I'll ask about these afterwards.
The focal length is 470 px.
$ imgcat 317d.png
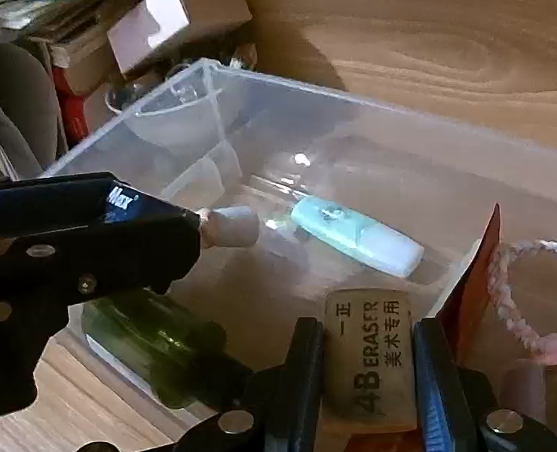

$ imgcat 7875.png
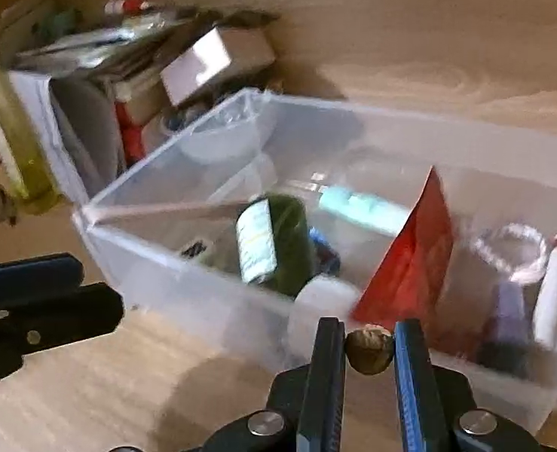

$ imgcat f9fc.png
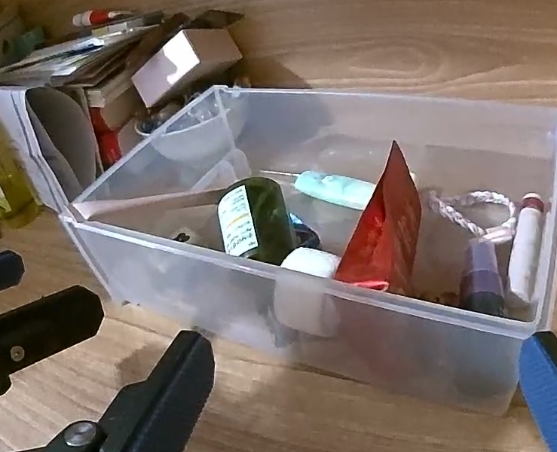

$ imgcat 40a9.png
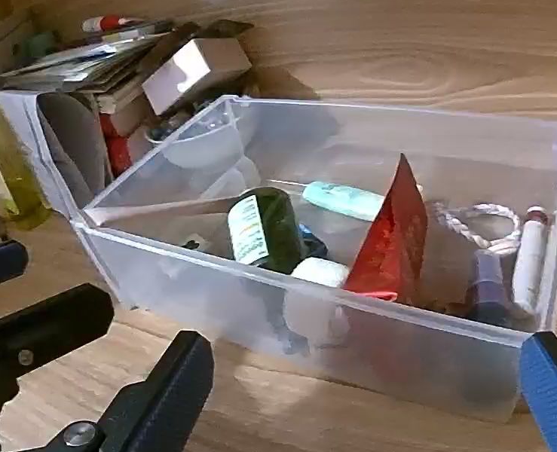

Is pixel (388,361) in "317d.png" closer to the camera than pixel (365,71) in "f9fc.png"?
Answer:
yep
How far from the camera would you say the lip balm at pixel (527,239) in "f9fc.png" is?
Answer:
23.5 cm
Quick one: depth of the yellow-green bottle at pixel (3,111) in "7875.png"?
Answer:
37.7 cm
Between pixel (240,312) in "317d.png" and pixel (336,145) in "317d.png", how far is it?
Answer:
9.7 cm
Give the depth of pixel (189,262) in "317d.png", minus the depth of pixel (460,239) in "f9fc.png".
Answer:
-13.5 cm
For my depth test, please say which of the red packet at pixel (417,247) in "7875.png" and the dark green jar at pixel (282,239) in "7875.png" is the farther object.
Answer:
the dark green jar
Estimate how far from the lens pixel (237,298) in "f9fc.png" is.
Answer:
21.4 cm
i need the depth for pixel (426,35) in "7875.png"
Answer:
32.7 cm
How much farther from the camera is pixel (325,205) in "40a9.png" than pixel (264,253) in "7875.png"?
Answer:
9.0 cm
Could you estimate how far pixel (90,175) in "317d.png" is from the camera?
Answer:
16.5 cm
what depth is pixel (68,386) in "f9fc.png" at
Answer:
26.0 cm
